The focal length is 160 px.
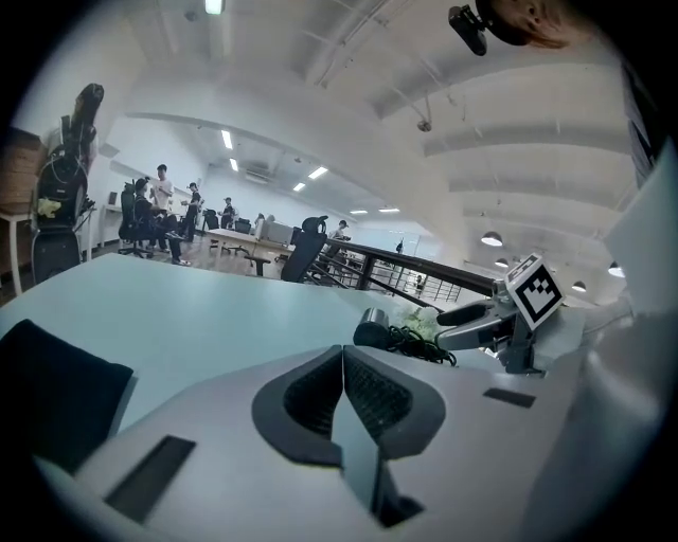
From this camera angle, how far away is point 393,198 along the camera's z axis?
2924 mm

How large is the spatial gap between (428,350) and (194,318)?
1.512 ft

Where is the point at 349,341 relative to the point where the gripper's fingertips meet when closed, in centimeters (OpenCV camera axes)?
(1.2, 10.5, 22.4)

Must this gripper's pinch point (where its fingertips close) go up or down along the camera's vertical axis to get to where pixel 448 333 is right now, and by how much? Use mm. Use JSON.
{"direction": "down", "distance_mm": 33}

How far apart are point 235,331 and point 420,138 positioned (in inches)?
163.45

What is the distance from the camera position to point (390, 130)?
2467mm

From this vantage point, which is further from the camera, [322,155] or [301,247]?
[322,155]

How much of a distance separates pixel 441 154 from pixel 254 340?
4249mm

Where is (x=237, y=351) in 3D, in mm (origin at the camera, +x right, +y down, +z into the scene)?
(-155, 125, 203)

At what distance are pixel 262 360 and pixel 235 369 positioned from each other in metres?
0.043

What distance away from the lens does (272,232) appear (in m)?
1.880

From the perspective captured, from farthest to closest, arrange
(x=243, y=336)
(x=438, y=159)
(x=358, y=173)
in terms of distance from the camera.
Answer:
1. (x=438, y=159)
2. (x=358, y=173)
3. (x=243, y=336)

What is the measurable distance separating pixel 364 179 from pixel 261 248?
2.039 metres

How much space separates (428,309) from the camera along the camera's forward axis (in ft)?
1.348

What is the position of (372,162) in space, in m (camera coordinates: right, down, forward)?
(0.574, -1.908, 2.489)

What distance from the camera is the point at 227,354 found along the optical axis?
19.0 cm

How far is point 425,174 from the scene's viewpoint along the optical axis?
3190mm

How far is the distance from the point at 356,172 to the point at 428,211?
223.2cm

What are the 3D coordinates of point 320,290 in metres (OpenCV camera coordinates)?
(-0.079, 0.084, 0.640)

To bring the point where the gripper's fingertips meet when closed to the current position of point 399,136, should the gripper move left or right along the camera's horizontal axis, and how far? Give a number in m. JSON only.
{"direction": "right", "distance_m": 1.223}

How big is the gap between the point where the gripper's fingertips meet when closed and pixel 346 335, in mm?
269

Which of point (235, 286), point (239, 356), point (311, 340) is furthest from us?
point (235, 286)

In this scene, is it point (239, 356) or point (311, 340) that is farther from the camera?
point (311, 340)

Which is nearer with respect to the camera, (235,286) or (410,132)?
(235,286)

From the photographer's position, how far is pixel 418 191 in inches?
126.62

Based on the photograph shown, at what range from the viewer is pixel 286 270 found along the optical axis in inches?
53.19

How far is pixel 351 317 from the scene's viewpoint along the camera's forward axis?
46.8 cm
